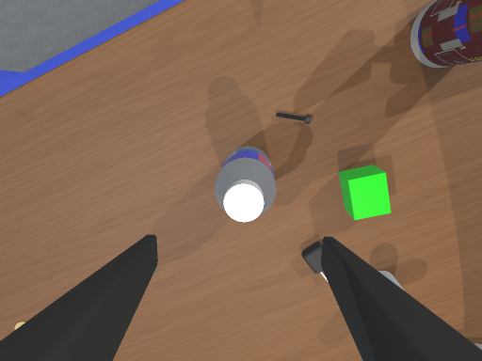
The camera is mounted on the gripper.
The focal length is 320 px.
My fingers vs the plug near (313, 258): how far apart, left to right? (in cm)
Probably 8.1 cm to the right.
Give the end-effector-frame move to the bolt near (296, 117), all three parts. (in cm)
5.7 cm to the right, 5.5 cm up and 18.5 cm forward.
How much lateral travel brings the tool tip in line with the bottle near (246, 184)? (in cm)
It's 0.4 cm to the right.
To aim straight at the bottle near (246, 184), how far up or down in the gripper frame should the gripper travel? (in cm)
1.2 cm up.
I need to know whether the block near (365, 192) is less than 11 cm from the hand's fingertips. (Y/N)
N.
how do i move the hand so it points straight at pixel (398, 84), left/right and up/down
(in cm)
The offset is 15.8 cm to the right and 8.8 cm up.
